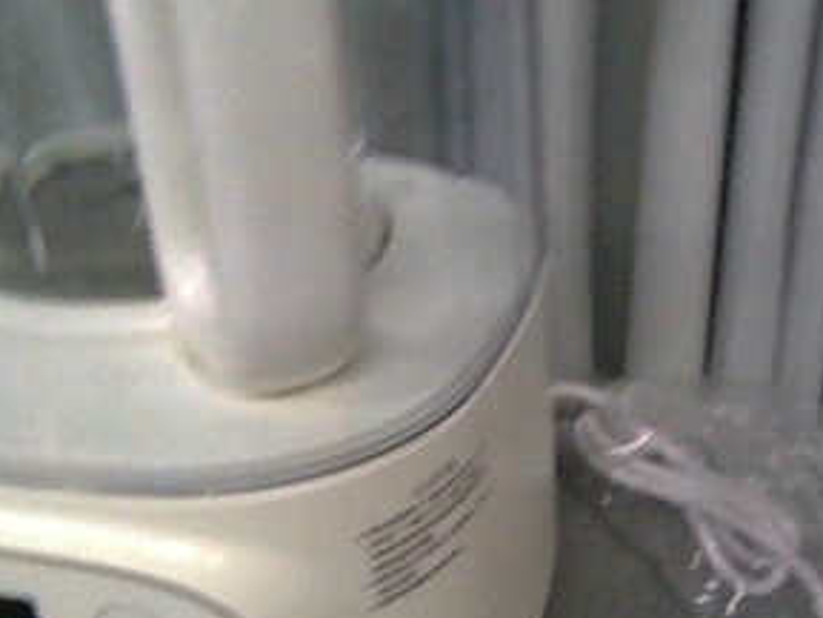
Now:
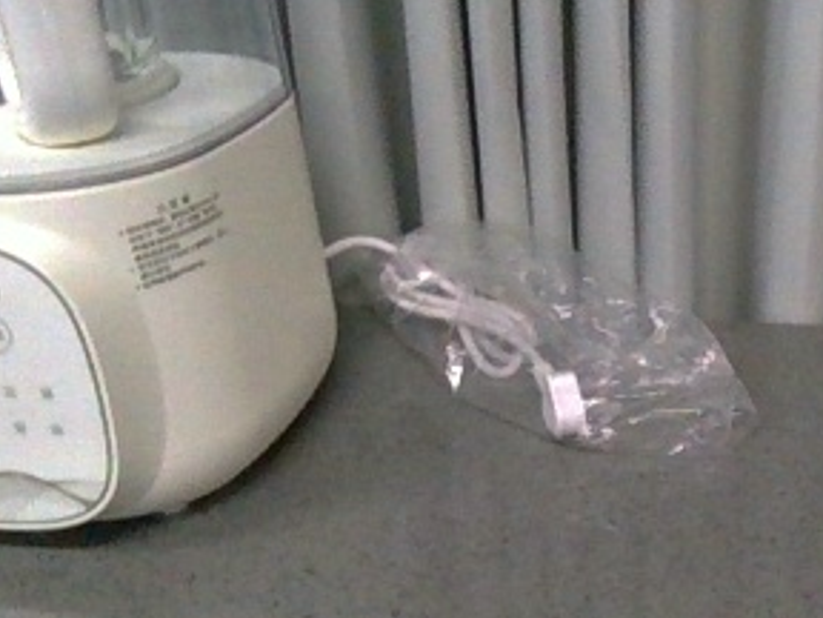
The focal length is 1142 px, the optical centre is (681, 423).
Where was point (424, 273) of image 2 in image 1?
[643, 434]
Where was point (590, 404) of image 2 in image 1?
out of view
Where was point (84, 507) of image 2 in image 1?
out of view
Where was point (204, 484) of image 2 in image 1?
out of view
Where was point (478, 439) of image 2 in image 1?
out of view
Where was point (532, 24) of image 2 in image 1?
out of view
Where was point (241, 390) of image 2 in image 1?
out of view
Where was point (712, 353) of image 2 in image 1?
out of view
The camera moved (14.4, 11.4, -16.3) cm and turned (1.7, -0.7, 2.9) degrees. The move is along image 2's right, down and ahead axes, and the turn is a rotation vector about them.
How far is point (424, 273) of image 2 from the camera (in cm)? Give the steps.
In image 1: (643, 434)
Lens distortion: small
Corrected for the turn = (643, 434) rotated by (-1.7, 0.7, -2.9) degrees = (658, 469)
Disparity in x = 658 - 424 = 234 px
Pixels from centre = 658 - 681 = -23 px
Depth = (focal length · move right - pixels from centre · move ahead) / disparity = (1142 · 14.4 - (-23) · (-16.3)) / 234 = (16444.8 - 374.9) / 234 = 16069.9 / 234 = 68.7 cm
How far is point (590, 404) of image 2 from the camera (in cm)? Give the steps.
In image 1: out of view, so can't triangulate
Depth by eye ≈ 58.7 cm
